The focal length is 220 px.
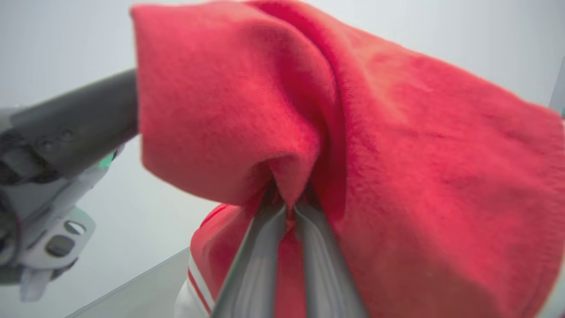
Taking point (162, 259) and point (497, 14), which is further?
point (162, 259)

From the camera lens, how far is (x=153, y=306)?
65.8 cm

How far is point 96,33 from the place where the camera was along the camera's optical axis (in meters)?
0.514

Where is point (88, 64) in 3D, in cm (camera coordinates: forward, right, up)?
(51.6, -48.5, 23.6)

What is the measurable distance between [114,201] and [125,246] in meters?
0.152

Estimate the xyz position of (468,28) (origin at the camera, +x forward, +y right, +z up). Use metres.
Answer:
(0.573, 0.516, 0.363)

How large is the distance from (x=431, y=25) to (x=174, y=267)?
3.917 ft

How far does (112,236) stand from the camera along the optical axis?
63.5 centimetres

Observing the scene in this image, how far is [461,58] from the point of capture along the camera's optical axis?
59.6 cm

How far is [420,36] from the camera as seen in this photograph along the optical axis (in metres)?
0.640

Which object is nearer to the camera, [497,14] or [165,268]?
[497,14]

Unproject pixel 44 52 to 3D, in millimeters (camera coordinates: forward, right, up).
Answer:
(445, -529, 237)

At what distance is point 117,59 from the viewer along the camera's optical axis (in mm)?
547

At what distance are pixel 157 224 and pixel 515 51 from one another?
115.2 centimetres

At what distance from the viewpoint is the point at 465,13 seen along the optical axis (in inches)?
22.44

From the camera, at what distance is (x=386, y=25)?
0.683 metres

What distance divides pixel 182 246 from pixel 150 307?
0.203m

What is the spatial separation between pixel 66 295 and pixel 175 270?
30.8 centimetres

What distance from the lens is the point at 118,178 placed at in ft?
2.010

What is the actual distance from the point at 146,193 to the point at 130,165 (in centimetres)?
10.2
